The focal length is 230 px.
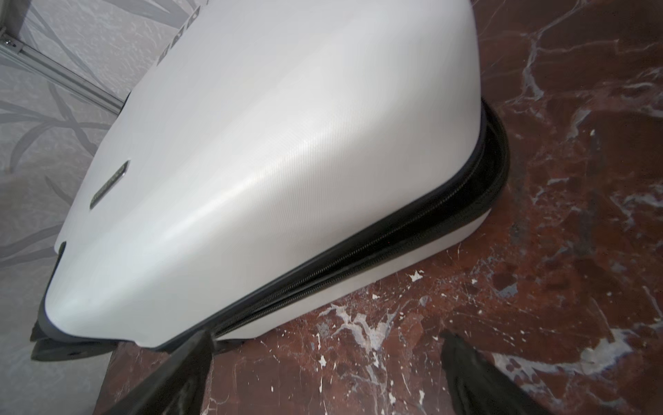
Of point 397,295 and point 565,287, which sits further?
point 397,295

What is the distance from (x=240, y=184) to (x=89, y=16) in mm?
656

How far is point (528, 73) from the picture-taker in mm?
253

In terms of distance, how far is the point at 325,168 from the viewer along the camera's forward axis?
105 millimetres

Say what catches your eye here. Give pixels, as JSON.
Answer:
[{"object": "zipper", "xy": [358, 258]}]

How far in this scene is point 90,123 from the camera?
24.77 inches

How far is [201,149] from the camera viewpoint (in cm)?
13.4

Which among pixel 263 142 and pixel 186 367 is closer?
pixel 186 367

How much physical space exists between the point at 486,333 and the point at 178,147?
28.1 centimetres

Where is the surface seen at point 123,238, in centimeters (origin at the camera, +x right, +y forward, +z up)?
(-12.5, 14.6, -1.7)

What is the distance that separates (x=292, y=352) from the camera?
0.30m

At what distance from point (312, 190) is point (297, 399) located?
0.28m

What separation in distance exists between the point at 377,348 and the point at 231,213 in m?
0.22

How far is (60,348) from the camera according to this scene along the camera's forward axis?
193 mm

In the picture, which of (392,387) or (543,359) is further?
(392,387)

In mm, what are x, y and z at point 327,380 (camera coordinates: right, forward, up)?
(6, 265, -182)

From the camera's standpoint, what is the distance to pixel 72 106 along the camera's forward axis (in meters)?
0.60

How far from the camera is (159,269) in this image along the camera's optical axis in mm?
138
